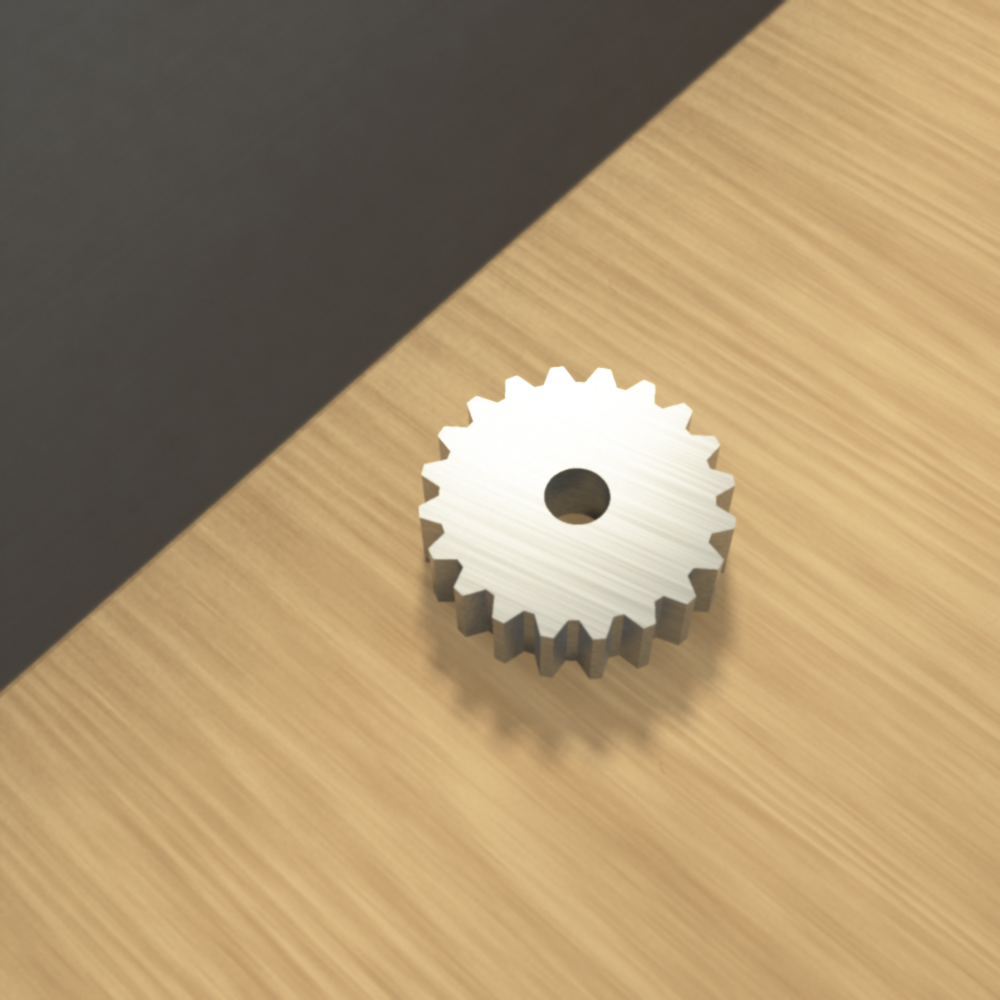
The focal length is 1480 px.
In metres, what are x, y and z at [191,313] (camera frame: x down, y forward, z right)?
(-0.064, 0.505, -0.105)

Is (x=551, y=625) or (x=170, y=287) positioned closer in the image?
(x=551, y=625)

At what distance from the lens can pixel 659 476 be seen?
0.258 m

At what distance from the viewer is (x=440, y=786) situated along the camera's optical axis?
0.246m

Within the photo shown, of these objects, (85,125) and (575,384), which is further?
(85,125)

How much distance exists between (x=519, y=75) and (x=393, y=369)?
0.324 metres

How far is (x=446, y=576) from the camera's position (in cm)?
25.6

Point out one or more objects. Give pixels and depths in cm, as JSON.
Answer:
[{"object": "gear", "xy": [557, 564], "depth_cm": 24.9}]

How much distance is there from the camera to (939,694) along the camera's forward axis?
0.253 metres

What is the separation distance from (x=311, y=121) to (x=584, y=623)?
11.84 inches

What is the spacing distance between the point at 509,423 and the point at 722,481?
0.039 m

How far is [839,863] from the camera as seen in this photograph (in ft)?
0.783

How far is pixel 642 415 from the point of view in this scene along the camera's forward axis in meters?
0.265

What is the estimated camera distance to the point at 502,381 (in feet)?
0.947

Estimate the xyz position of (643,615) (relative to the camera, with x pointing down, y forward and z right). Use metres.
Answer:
(0.019, 0.244, 0.024)

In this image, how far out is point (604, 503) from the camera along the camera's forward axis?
0.865 feet

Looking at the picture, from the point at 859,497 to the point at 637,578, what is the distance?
5.2 centimetres

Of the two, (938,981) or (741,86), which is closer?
(938,981)
